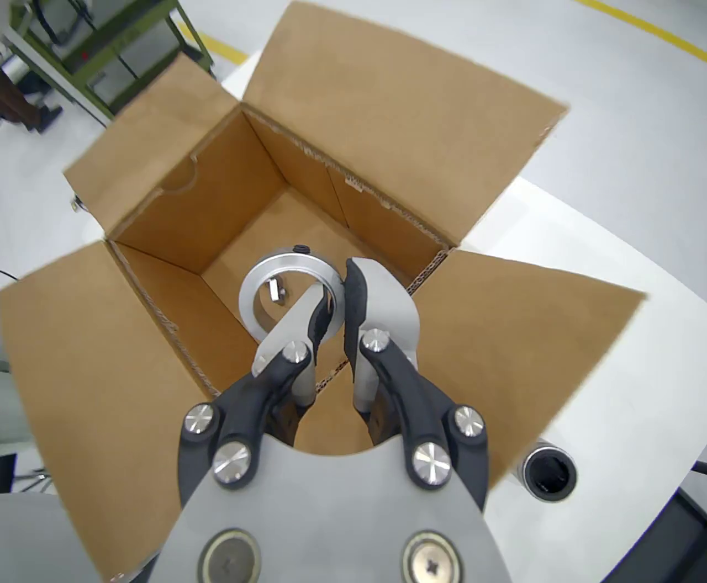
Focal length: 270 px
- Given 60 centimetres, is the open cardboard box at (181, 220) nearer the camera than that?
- yes
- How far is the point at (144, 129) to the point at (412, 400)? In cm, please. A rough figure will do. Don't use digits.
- forty-two centimetres
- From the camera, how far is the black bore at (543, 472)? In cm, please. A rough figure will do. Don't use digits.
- twenty-four centimetres
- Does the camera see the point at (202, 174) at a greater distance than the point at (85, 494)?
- yes
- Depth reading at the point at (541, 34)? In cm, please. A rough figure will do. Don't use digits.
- one hundred twenty centimetres
